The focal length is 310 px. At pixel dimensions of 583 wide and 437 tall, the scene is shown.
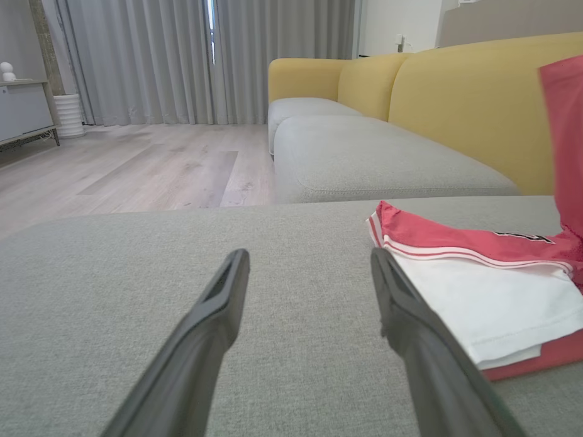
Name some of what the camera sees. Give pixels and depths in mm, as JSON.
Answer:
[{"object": "jersey", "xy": [490, 289], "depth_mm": 225}]

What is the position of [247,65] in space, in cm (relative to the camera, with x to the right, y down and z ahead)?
(-47.1, -166.2, 340.5)

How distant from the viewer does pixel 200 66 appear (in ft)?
11.128

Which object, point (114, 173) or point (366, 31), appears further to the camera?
point (366, 31)

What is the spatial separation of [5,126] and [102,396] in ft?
8.665

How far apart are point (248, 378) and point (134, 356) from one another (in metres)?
0.082

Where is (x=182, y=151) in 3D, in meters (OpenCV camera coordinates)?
(-0.817, -0.502, 2.378)

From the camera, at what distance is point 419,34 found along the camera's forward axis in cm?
186.5

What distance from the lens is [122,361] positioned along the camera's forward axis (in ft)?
0.674

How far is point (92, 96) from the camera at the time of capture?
342.8 centimetres

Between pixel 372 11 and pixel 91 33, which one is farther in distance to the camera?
pixel 91 33

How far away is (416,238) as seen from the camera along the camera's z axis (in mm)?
278

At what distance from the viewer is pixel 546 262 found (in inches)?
9.28

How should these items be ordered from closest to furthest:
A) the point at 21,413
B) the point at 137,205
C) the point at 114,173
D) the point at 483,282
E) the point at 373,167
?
the point at 21,413
the point at 483,282
the point at 373,167
the point at 137,205
the point at 114,173

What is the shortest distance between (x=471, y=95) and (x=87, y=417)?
3.733ft

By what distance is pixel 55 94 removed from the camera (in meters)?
2.748

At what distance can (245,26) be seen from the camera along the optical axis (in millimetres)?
3253

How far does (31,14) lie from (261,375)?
11.983 feet
